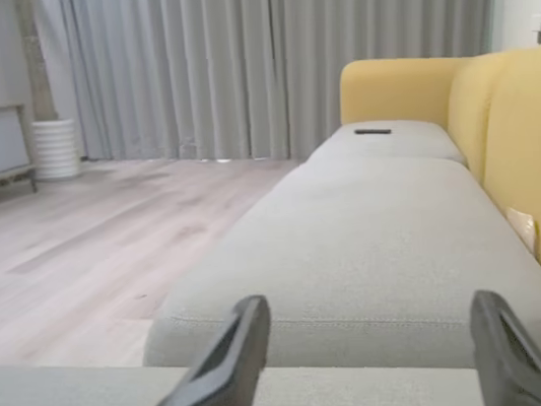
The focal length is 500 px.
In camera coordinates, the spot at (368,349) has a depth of 58 cm.
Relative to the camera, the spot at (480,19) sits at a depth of 332 cm.
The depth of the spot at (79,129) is 416 cm.
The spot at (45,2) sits 378 cm from the camera.
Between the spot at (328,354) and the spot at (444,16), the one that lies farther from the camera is the spot at (444,16).
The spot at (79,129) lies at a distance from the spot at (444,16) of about 277 cm.
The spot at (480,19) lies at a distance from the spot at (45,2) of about 288 cm.
